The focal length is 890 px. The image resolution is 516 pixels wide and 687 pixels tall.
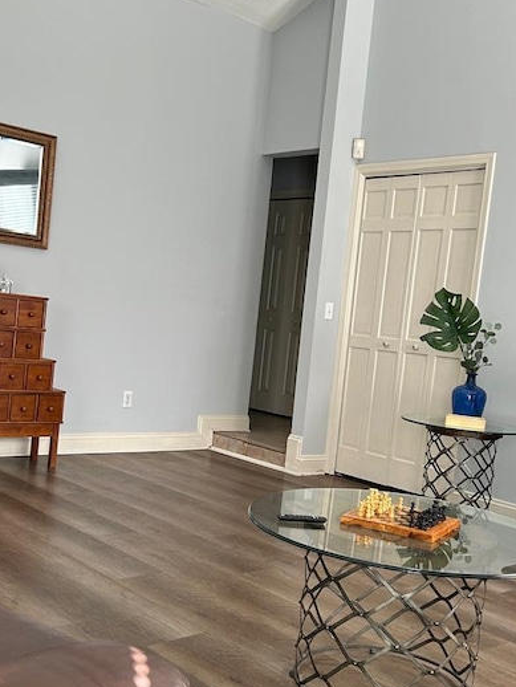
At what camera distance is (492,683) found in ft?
9.09

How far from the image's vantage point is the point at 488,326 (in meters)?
5.39

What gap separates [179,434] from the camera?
6.91m

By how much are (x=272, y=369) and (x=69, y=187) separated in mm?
3573

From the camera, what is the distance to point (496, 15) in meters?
5.51

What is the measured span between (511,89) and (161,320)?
2.96 meters

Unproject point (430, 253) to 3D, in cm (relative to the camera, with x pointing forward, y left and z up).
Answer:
(589, -115, 59)

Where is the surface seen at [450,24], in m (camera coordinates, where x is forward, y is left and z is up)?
(5.78, -1.24, 2.05)

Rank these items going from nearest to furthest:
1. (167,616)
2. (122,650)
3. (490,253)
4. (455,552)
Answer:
(122,650), (455,552), (167,616), (490,253)

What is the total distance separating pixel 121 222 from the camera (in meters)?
6.43

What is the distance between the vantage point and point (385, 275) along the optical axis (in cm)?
618

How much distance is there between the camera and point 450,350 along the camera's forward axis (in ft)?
16.8

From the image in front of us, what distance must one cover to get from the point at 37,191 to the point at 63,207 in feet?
0.73

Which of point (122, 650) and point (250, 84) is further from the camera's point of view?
point (250, 84)

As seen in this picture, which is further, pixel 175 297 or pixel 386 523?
pixel 175 297

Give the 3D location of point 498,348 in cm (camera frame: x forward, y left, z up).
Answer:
(534, -146, -3)

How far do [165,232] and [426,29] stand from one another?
2.31m

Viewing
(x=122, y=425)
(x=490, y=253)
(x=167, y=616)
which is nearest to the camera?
(x=167, y=616)

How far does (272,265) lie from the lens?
9212 millimetres

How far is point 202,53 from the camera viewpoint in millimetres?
6798

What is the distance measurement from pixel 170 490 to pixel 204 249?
2256mm

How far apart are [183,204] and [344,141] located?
1310 millimetres

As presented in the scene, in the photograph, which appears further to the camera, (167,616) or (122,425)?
(122,425)
